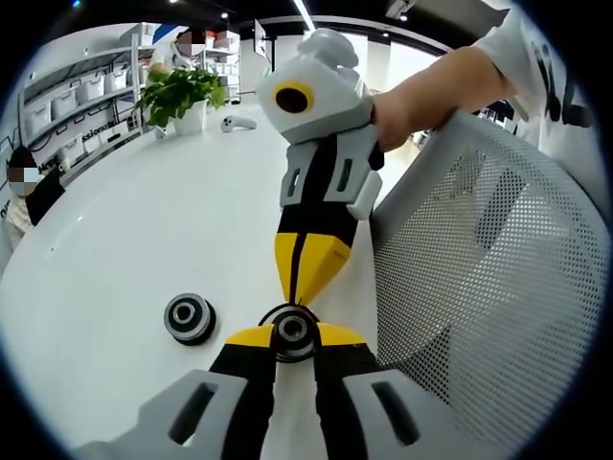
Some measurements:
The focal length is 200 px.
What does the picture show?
A wide-angle view of a white table where yellow-tipped grippers meet at a small round black and silver part, with a similar part to the left, a grey mesh container on the right, and shelves and a potted plant behind.
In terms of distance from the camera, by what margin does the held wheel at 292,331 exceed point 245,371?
Approx. 69 mm.
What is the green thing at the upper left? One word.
Plant
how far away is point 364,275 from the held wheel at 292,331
Approx. 95 mm.
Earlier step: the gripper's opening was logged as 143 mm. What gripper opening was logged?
143 mm
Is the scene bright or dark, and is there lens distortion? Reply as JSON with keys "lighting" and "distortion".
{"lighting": "bright", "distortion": true}
